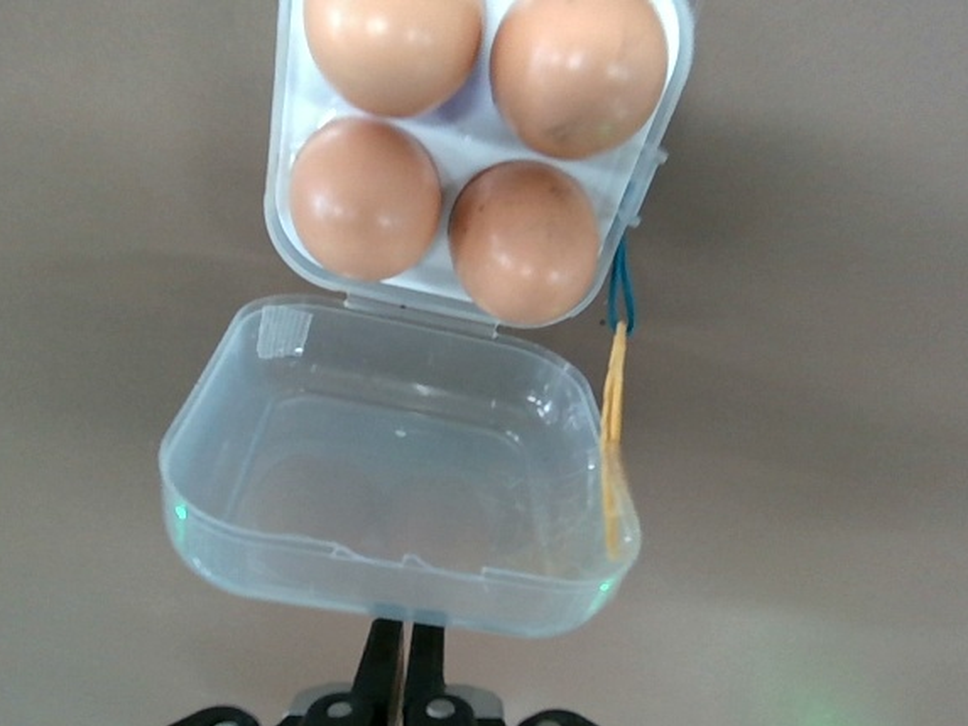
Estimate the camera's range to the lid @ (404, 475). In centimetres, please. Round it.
~21 cm.

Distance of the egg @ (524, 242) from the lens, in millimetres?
~175 mm.

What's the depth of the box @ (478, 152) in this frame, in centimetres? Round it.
~18 cm.

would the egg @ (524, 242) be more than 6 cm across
No.

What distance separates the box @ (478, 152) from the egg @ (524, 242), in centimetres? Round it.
~3 cm.

